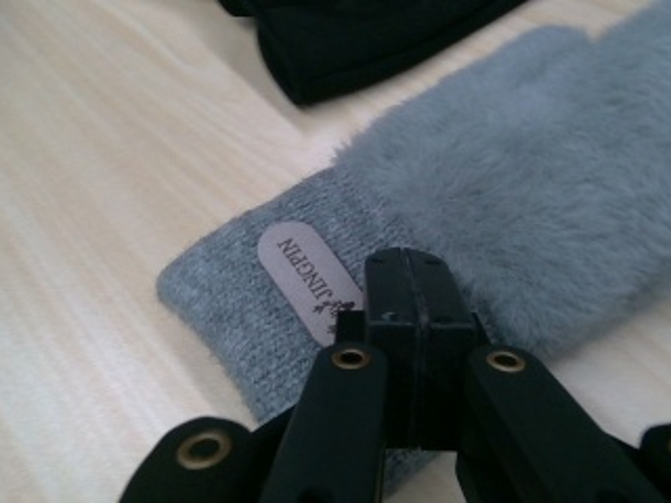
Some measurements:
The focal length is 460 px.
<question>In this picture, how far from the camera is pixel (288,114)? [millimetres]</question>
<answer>Approximately 179mm</answer>
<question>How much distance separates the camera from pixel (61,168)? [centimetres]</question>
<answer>Approximately 18.1cm</answer>
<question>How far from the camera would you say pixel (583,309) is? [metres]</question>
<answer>Approximately 0.106m</answer>
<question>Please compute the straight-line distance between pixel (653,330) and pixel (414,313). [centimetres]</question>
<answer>Approximately 9.7cm</answer>
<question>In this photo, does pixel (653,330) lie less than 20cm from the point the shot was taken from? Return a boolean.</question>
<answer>True</answer>
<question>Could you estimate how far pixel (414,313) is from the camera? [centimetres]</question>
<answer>Approximately 8.0cm</answer>
